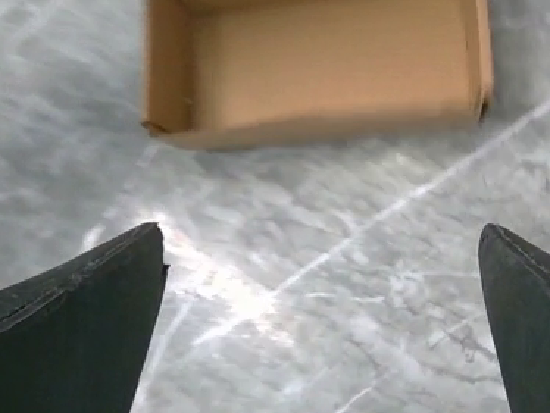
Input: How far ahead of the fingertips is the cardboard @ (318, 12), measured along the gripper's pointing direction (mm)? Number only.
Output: 221
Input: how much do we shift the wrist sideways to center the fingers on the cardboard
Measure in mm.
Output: left: 10
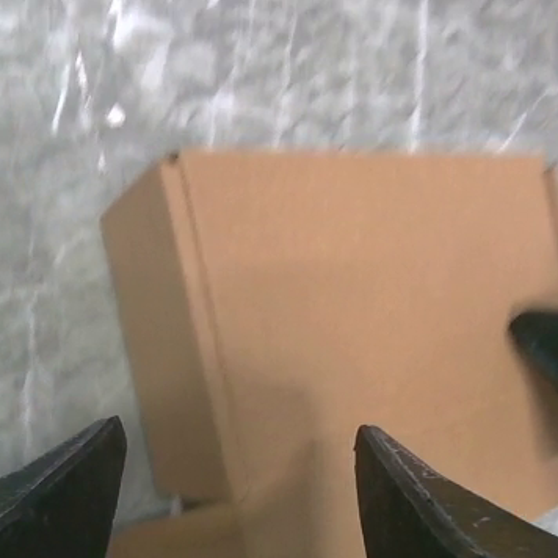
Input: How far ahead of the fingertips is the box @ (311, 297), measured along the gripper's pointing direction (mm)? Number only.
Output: 46
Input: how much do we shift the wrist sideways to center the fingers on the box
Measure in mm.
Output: right: 20
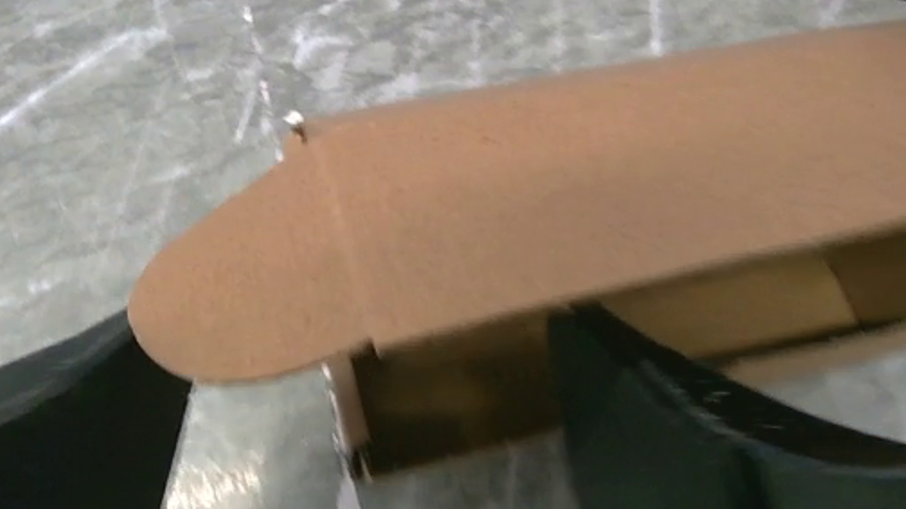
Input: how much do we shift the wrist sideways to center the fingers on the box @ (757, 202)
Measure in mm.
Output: right: 63
